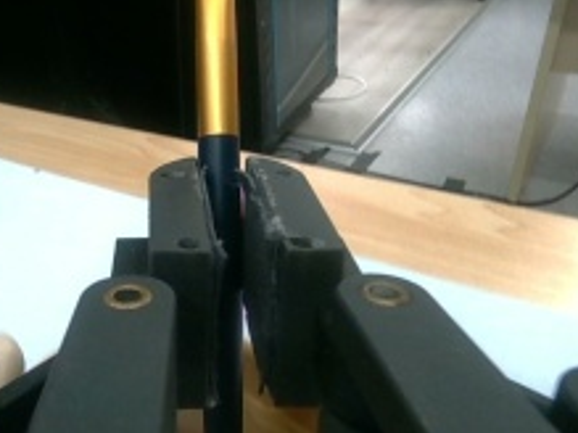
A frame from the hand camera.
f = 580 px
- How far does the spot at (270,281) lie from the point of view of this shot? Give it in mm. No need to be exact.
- 83 mm.
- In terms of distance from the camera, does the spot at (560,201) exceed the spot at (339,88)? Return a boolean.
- False
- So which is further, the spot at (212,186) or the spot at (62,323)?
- The spot at (62,323).
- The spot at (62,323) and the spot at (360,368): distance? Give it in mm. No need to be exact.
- 198 mm.
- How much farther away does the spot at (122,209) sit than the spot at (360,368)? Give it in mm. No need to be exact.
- 239 mm.
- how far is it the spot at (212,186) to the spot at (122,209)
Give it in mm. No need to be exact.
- 217 mm.
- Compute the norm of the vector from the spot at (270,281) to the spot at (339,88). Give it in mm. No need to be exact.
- 2172 mm.
